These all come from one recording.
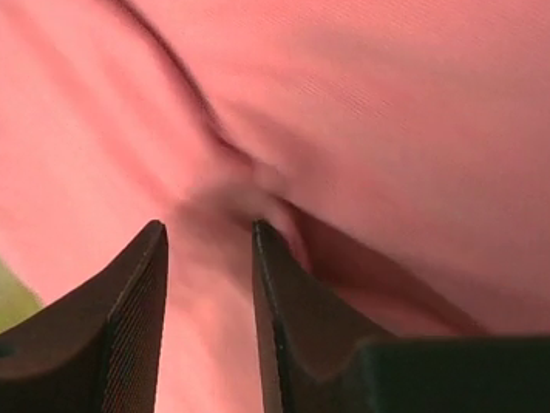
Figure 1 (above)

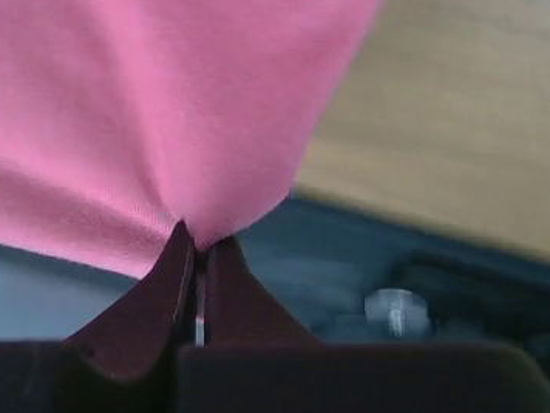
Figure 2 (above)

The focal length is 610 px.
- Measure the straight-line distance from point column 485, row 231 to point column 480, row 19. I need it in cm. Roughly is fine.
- ~11cm
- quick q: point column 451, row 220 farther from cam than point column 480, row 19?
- yep
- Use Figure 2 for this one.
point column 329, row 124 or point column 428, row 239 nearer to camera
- point column 329, row 124
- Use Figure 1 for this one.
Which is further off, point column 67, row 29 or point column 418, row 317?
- point column 67, row 29
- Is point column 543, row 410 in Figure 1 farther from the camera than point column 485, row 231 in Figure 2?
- nope
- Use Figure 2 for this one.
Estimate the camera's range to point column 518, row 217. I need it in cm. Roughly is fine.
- ~24cm
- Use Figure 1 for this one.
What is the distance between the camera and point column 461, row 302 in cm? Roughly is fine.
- ~12cm
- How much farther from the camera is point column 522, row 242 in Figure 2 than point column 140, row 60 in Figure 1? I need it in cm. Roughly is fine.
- 10cm
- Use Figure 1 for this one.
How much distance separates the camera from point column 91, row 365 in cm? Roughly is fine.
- ~7cm
